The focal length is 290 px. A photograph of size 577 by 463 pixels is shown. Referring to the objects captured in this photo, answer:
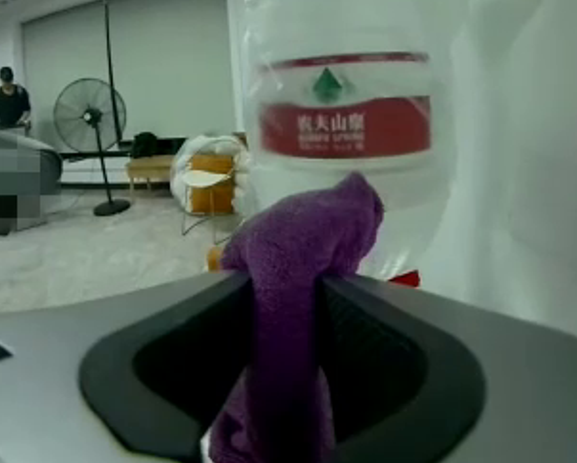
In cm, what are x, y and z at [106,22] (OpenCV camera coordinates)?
(-238.3, -243.1, 261.4)

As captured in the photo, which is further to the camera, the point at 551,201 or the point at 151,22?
the point at 151,22

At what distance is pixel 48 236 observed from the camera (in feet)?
7.836

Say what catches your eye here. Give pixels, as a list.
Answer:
- plastic-wrapped water bottle (339, 108)

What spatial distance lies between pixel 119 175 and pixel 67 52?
6.099 ft

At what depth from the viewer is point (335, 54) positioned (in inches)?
8.67

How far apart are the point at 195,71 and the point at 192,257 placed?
216.3 centimetres

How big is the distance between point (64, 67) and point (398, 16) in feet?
15.031

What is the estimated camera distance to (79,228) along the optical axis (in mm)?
2557

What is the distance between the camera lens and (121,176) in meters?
3.414

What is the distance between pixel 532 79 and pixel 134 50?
3.907 metres

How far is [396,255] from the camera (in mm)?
328

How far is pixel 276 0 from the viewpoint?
0.227 meters

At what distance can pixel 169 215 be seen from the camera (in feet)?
9.290

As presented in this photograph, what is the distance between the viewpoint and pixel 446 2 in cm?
19.2

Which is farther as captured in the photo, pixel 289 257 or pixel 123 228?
pixel 123 228

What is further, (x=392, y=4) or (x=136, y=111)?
(x=136, y=111)

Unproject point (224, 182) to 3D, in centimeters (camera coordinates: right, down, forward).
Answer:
(-58.0, -42.1, 257.0)
